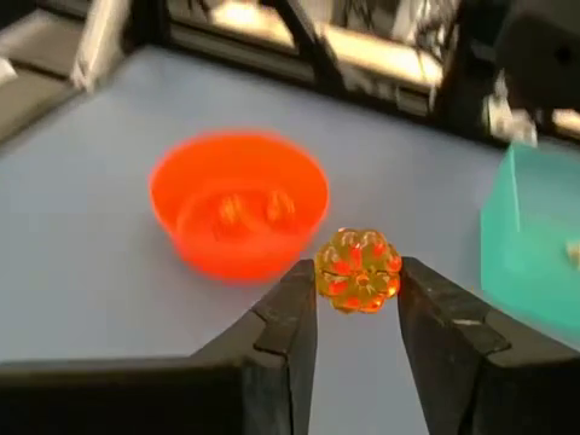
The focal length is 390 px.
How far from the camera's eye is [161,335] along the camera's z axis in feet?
0.780

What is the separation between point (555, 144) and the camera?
0.434 metres

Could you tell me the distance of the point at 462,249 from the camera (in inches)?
12.05

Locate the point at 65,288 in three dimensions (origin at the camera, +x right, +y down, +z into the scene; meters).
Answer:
(-0.140, 0.044, 0.254)

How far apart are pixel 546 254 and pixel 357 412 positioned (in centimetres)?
21.6

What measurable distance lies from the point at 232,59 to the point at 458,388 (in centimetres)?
46.0

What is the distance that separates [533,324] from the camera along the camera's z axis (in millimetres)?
263

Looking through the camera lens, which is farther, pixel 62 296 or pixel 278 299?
pixel 62 296

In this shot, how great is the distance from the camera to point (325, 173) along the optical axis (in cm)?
35.5

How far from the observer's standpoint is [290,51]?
467 mm

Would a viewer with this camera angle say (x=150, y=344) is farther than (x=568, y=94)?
Yes

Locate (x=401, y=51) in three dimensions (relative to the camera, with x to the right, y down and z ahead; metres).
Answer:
(0.162, -0.240, 0.552)

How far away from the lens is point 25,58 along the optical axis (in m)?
0.423

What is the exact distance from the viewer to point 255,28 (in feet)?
1.608

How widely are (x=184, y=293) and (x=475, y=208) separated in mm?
256

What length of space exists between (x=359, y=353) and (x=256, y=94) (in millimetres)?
306

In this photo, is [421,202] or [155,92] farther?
[155,92]
